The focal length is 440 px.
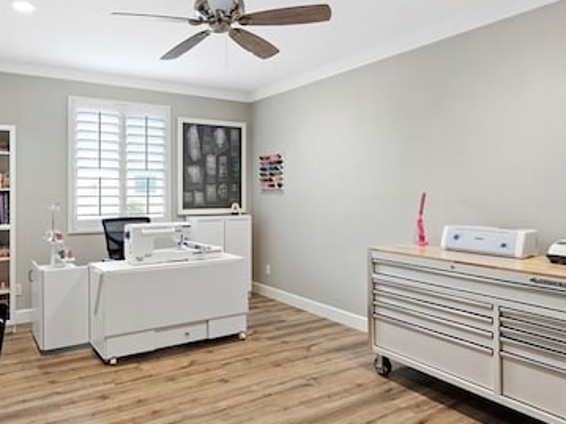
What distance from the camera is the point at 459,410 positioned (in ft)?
9.90

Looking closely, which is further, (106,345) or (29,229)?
(29,229)

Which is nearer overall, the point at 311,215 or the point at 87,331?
the point at 87,331

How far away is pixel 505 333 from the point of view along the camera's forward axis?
9.01 feet

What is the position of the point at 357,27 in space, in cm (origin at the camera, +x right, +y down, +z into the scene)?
(58, -150, 360)

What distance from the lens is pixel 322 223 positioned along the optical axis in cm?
485

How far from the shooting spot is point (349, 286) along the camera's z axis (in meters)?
4.57

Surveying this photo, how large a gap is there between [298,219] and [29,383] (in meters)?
3.17

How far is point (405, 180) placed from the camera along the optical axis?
402 cm

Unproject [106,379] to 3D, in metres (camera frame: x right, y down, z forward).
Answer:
(-1.30, 1.22, 3.11)

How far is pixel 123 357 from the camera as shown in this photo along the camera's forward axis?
3501 millimetres

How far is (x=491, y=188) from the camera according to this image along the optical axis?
3467mm

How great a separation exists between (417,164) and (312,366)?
6.17 feet

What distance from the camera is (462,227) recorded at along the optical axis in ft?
10.6

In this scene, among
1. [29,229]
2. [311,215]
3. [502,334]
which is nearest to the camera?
[502,334]

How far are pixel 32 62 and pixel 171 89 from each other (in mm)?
1563

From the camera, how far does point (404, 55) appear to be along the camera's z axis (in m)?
3.95

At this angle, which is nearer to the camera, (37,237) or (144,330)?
(144,330)

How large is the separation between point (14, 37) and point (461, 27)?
11.8 ft

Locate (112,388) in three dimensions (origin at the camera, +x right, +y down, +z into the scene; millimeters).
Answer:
(-1195, 1229, 2974)

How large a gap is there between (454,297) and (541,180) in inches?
39.5

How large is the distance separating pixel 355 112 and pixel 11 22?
314 centimetres

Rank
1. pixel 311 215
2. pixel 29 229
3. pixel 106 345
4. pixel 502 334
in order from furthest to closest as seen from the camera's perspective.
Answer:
1. pixel 311 215
2. pixel 29 229
3. pixel 106 345
4. pixel 502 334
